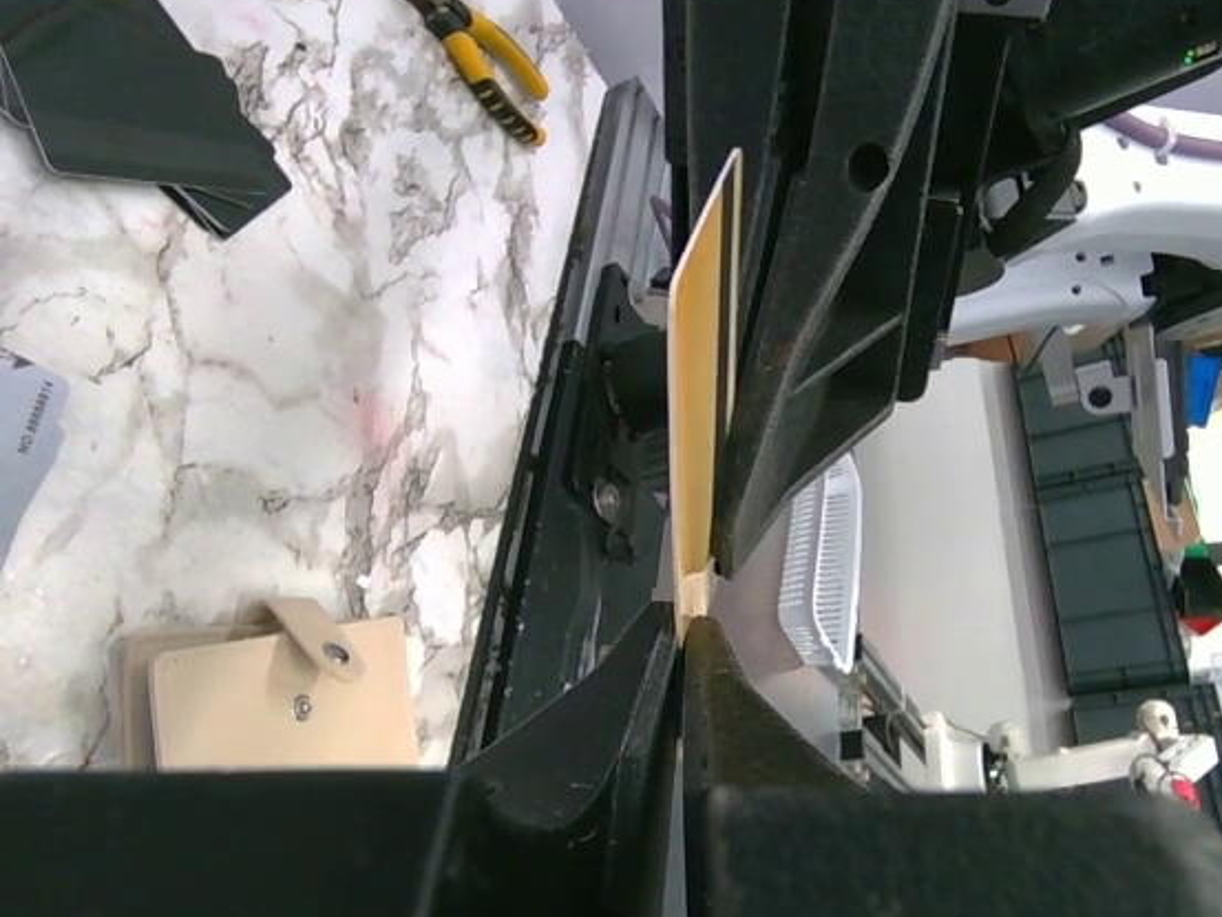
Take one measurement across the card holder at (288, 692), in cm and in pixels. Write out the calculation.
Actual size: about 9.8 cm
Edge pixels: (124, 683), (407, 683)
Size in the image = 407 - 124 = 283 px
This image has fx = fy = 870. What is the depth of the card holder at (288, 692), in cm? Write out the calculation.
Depth = focal length * actual size / size in the image = 870 * 9.8 / 283 = 30.1 cm
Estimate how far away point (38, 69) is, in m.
0.274
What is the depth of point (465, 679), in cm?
41.0
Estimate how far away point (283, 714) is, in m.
0.292
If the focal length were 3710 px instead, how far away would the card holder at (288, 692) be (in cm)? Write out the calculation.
Depth = focal length * actual size / size in the image = 3710 * 9.8 / 283 = 128.5 cm
